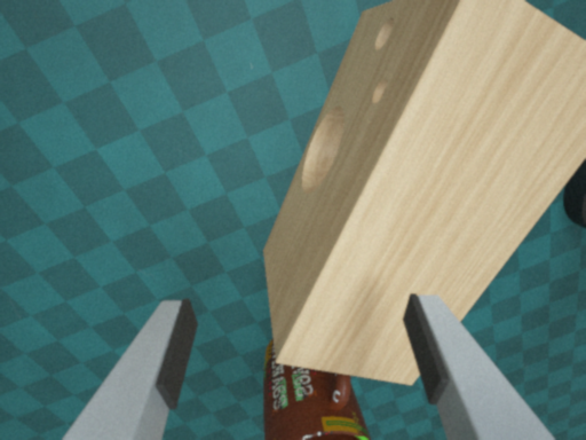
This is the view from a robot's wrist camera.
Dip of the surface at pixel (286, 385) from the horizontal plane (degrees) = 88
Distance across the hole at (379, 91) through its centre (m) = 0.01
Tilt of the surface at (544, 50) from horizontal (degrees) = 0
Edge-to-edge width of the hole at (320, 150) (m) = 0.05
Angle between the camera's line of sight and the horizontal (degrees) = 62
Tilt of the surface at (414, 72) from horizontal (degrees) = 90
